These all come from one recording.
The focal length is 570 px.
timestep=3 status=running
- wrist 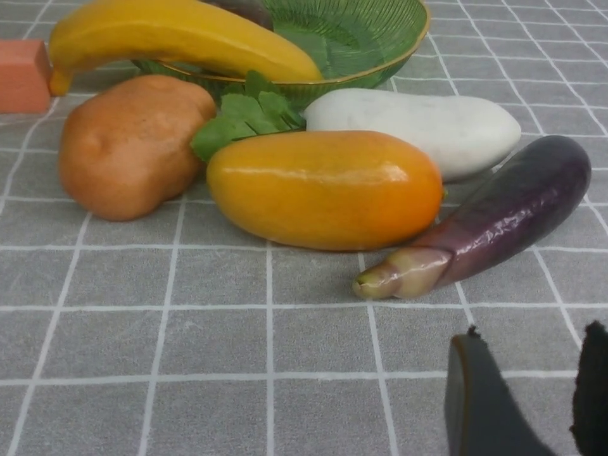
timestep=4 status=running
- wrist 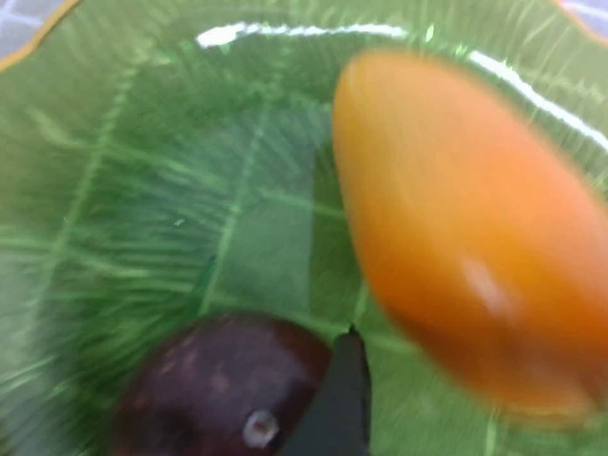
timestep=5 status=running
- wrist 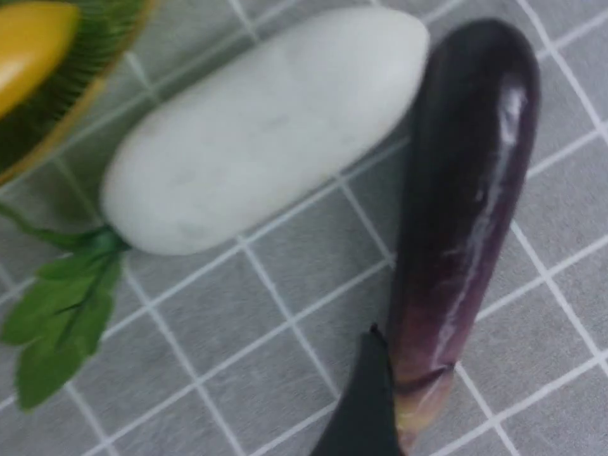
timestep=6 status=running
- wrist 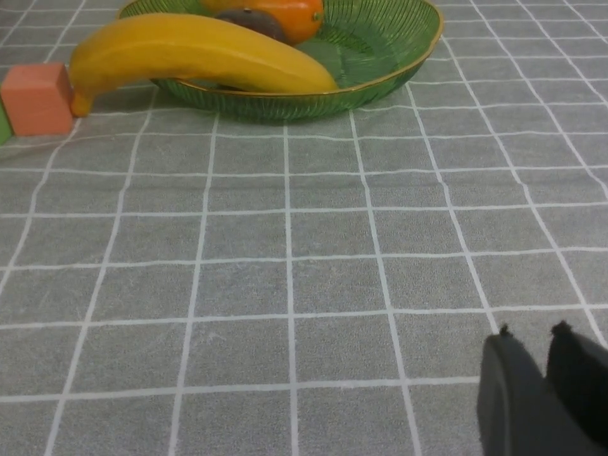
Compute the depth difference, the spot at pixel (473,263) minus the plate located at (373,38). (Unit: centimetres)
-19.5 cm
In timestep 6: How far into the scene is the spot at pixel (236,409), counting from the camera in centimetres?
23.8 cm
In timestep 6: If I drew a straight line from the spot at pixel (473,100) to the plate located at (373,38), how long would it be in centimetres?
11.6 cm
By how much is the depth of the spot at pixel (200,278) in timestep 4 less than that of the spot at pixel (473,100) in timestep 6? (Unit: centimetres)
25.1 cm
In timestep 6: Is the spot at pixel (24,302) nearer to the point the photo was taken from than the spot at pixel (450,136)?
yes
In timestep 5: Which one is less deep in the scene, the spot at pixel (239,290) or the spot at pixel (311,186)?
the spot at pixel (311,186)
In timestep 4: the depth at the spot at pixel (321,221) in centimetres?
19.5 cm
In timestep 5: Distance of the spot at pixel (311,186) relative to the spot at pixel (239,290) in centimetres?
6.6 cm
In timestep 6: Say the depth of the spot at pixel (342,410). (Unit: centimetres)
23.8 cm
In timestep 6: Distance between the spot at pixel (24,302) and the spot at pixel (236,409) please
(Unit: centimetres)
12.4 cm
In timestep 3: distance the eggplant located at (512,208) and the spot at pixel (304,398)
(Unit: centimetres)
14.0 cm
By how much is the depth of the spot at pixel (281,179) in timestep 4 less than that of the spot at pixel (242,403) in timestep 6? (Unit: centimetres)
4.2 cm
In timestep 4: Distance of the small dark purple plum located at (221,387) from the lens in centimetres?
13.0 cm
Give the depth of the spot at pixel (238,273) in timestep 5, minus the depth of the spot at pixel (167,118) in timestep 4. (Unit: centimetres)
5.3 cm
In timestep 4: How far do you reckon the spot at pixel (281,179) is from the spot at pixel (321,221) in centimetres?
2.0 cm
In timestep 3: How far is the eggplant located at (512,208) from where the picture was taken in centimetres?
28.6 cm
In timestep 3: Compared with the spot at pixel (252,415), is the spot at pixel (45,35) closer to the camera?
no
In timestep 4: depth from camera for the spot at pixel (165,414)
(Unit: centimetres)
12.8 cm
